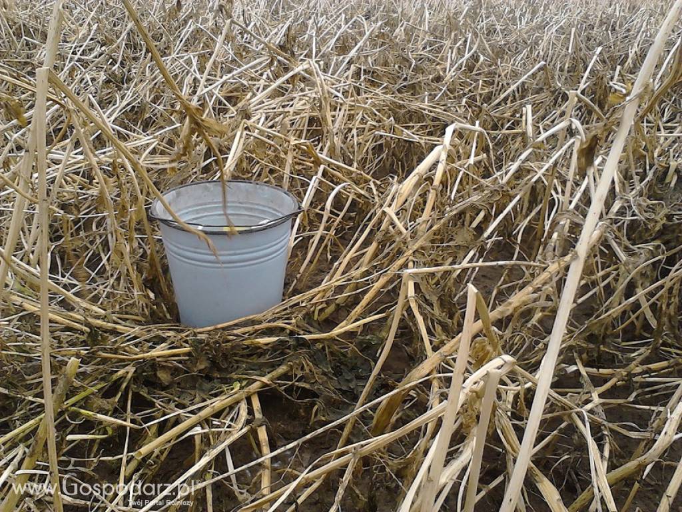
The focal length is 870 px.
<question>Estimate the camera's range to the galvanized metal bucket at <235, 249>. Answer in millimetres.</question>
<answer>1661 millimetres.</answer>
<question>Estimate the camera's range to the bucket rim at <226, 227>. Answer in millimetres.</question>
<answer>1636 millimetres.</answer>
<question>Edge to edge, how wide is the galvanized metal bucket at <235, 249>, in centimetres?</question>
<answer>29.2 centimetres.</answer>
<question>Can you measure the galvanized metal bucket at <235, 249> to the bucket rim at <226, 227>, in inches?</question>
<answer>1.9 inches.</answer>
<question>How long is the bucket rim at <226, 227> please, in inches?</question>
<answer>11.5 inches.</answer>
